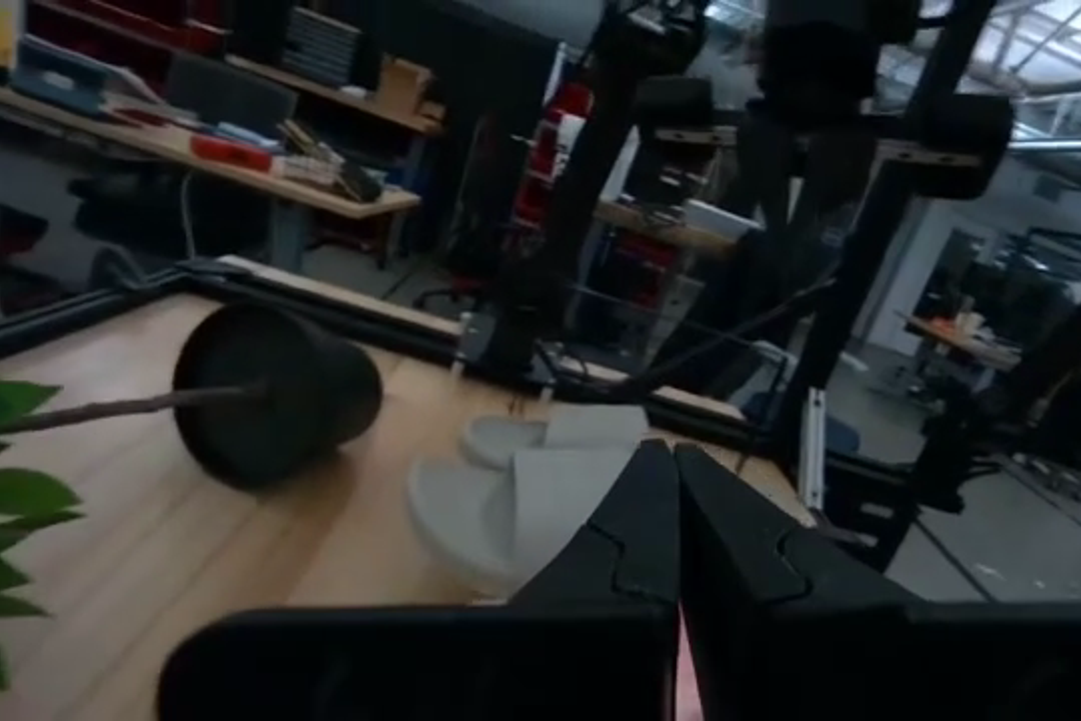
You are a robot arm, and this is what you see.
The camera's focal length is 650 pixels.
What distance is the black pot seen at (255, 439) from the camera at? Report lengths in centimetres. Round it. 44 centimetres.
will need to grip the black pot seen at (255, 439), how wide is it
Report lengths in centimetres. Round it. I'd estimate 12 centimetres.
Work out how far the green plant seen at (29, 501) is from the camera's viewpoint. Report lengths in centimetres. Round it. Roughly 24 centimetres.
